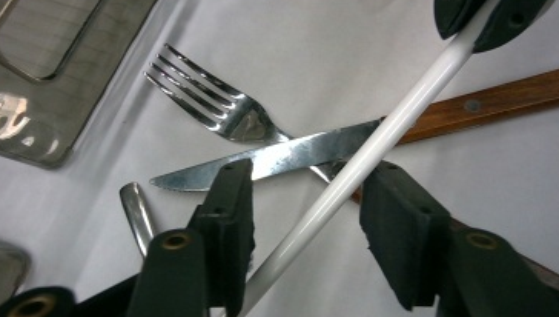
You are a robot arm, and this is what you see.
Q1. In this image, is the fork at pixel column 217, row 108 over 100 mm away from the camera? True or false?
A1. True

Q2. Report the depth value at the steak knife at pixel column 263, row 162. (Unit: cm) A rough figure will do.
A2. About 15 cm

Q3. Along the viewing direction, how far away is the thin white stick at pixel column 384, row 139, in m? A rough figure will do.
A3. About 0.09 m

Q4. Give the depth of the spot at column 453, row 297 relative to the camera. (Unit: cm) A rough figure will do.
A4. About 6 cm

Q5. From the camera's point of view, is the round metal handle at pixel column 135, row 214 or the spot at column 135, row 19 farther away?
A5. The spot at column 135, row 19

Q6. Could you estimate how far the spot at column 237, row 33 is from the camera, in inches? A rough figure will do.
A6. About 7 in

